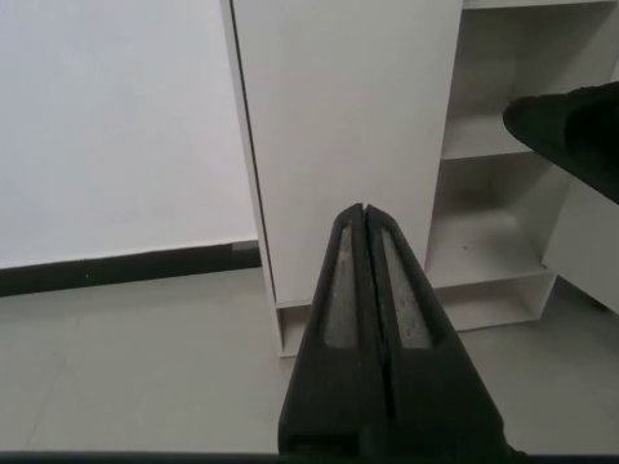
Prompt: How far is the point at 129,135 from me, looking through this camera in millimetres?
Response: I'd estimate 583 millimetres.

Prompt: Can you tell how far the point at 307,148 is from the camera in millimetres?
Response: That's 398 millimetres.

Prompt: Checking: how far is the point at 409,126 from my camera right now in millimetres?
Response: The point at 409,126 sits about 400 millimetres away.

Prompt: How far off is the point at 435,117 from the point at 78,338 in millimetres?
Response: ~582 millimetres

